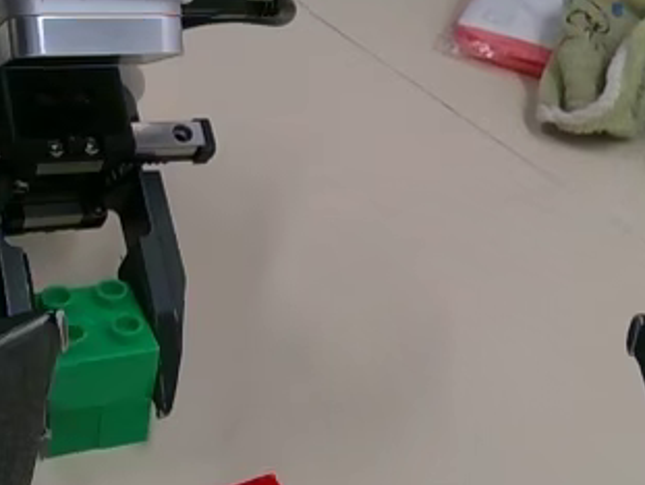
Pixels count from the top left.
Say whether the spot at pixel (x=368, y=345) is located less than 66 cm from the camera that shot this.
Answer: yes
If I'm looking through this camera, how far away is the spot at pixel (x=334, y=318)? [centimetres] Round it. Answer in a sentence.
Answer: I'd say 31 cm.
Judging from the image, how far is the spot at pixel (x=444, y=444) from the spot at pixel (x=368, y=345)? [centimetres] Round it. Tell me briefly.
Answer: Somewhere around 5 cm.
If you measured straight from the spot at pixel (x=494, y=65) to the spot at pixel (x=243, y=332) with a ruler, what would you get? [centimetres] Round it. Tell me briefly.
Answer: 38 cm
